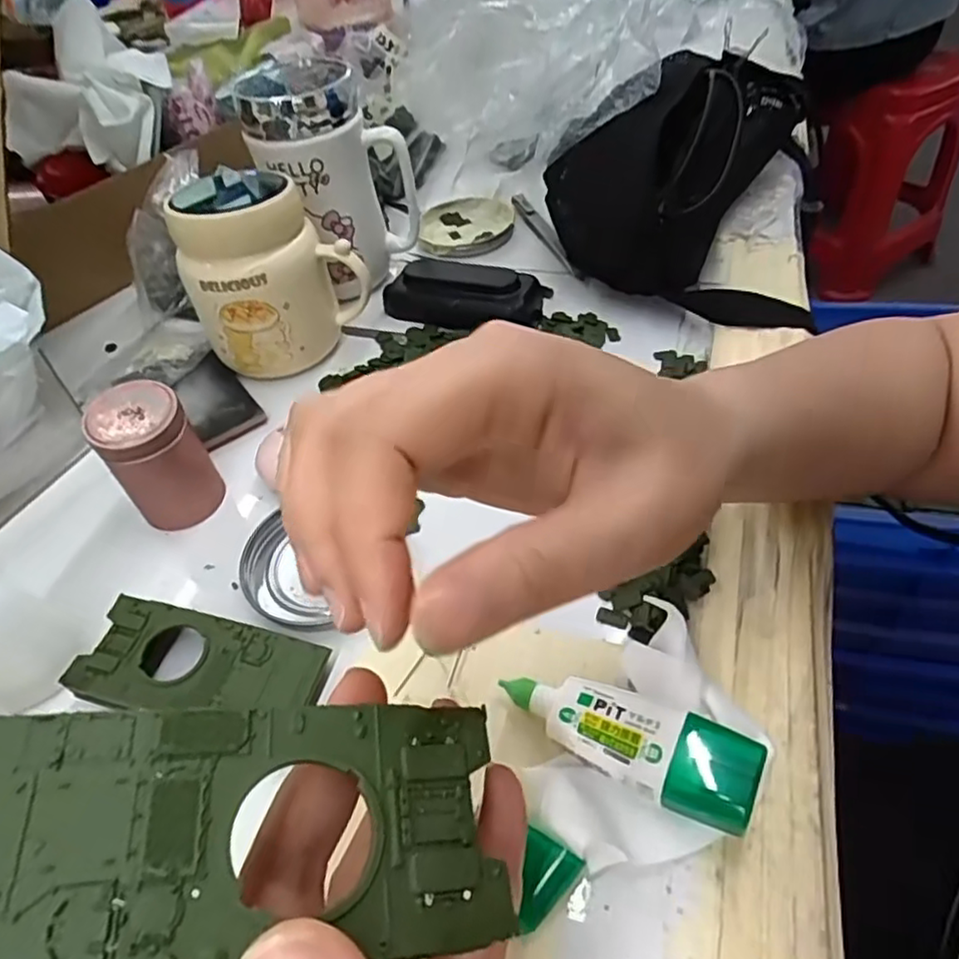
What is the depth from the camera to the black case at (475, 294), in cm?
45.6
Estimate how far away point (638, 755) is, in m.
0.23
